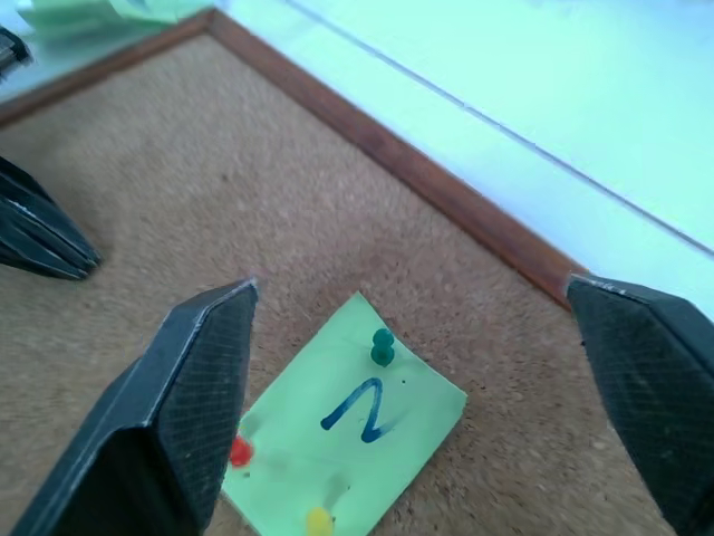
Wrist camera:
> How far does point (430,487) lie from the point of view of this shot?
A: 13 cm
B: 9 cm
A: 13 cm
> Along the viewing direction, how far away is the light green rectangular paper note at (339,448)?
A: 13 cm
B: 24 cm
A: 13 cm
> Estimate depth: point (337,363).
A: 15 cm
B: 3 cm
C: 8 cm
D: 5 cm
A: 15 cm
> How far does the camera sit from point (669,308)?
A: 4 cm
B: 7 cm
B: 7 cm
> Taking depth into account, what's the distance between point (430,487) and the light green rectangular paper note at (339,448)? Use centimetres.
3 cm
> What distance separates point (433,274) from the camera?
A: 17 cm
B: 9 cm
A: 17 cm
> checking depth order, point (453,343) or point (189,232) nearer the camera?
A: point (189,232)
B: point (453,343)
B: point (453,343)
